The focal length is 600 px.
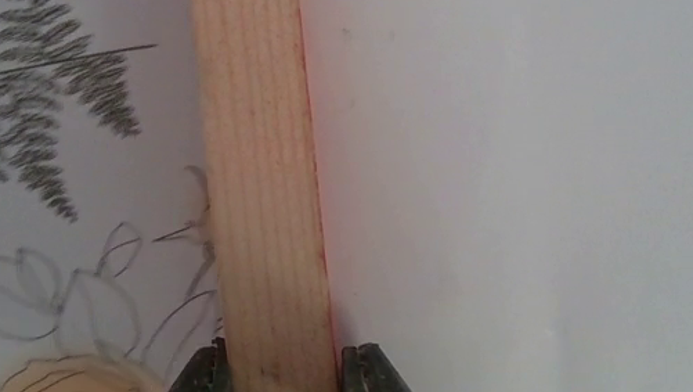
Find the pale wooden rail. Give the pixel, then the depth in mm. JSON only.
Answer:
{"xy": [256, 147], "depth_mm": 82}

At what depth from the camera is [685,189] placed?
0.118 metres

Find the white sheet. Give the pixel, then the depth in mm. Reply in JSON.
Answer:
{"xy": [585, 176], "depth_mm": 116}

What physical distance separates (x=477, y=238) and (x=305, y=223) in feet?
0.139

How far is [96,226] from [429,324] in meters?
0.064

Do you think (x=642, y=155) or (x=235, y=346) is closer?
(x=235, y=346)

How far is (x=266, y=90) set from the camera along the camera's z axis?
3.23 inches

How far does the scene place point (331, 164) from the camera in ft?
0.358

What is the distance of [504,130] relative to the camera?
0.113m

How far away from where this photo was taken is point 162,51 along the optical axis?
10.3 cm

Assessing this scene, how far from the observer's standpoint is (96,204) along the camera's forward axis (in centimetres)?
10.4

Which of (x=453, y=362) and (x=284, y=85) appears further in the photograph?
(x=453, y=362)

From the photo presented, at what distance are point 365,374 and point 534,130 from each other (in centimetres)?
5.8

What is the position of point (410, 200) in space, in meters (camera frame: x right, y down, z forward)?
(0.011, 0.001, 0.112)

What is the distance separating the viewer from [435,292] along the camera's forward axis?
0.376 feet

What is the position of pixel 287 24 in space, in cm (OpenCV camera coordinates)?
(-0.9, -2.4, 8.3)

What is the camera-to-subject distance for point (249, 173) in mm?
81

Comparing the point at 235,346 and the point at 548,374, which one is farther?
the point at 548,374
